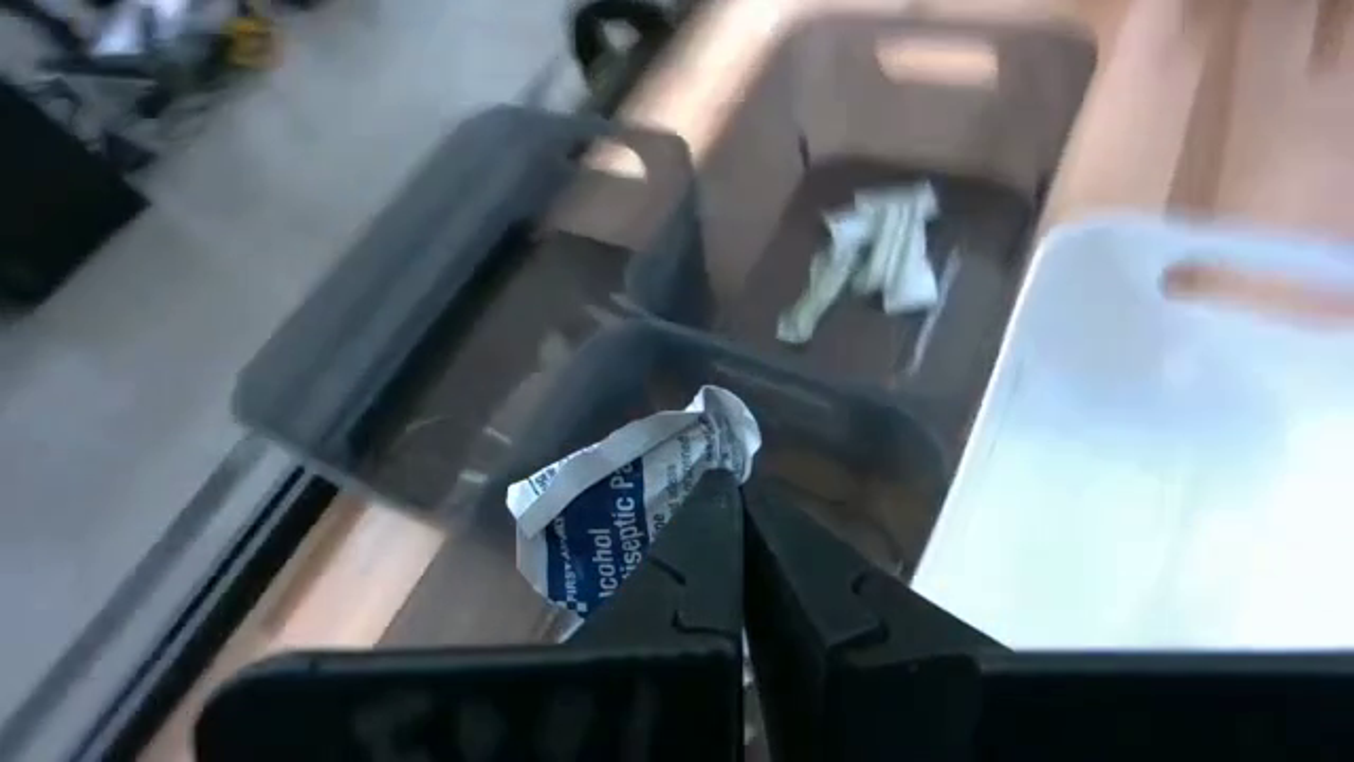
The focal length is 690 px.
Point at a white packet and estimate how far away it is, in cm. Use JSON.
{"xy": [595, 504], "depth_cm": 13.0}
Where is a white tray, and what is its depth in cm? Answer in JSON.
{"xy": [1145, 530], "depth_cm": 25.2}
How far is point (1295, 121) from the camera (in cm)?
33.3
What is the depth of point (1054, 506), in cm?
26.3
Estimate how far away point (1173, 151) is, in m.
0.340
